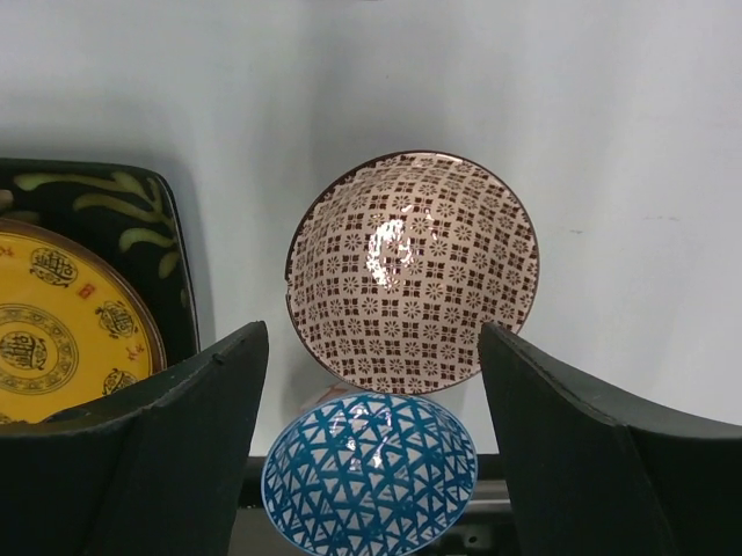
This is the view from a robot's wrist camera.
Suppose the yellow plate near (78, 333) gets flicked horizontally so it crosses the whole picture before leaving. Does it go left or right?
right

If the yellow plate near (78, 333) were knocked straight sideways toward the closer of the photo's left and right edges, which edge would it head for, left or right?
left

